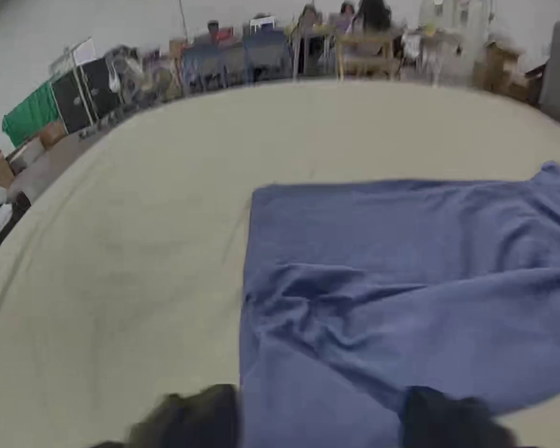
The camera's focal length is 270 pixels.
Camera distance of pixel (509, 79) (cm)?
About 319.0cm
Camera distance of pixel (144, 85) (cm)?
About 305.8cm
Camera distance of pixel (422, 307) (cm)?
About 20.7cm
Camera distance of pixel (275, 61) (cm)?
About 264.9cm
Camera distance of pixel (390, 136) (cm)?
About 50.9cm
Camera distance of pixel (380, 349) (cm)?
About 18.7cm
